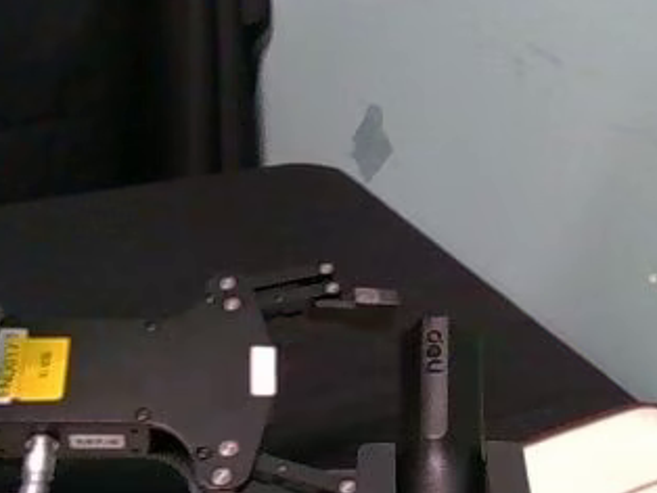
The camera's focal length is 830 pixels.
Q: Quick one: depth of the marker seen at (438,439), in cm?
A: 16.1 cm
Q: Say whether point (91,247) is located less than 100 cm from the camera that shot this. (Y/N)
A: Y
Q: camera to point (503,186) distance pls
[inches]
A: 23.7 in
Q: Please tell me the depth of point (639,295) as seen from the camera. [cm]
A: 50.1 cm
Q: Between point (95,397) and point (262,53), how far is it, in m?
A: 0.713 m
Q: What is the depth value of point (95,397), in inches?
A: 11.4 in
